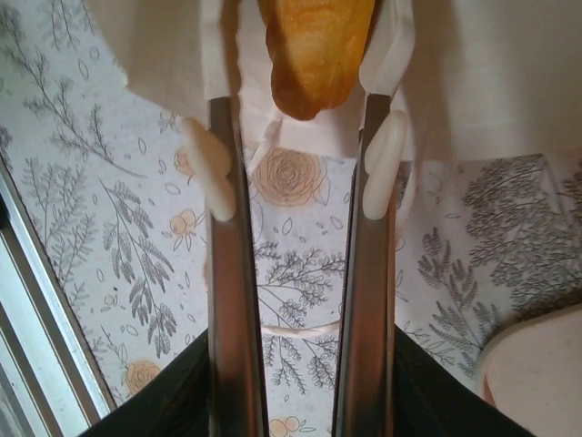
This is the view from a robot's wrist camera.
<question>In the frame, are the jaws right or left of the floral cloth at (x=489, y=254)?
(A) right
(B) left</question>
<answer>B</answer>
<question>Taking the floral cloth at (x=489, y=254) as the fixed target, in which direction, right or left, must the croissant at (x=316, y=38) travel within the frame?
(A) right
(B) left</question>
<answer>A</answer>
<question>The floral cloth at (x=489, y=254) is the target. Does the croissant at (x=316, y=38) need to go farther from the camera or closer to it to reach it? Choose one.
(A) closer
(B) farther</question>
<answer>B</answer>
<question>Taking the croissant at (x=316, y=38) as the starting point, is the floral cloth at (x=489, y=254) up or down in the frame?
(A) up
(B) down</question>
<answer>B</answer>
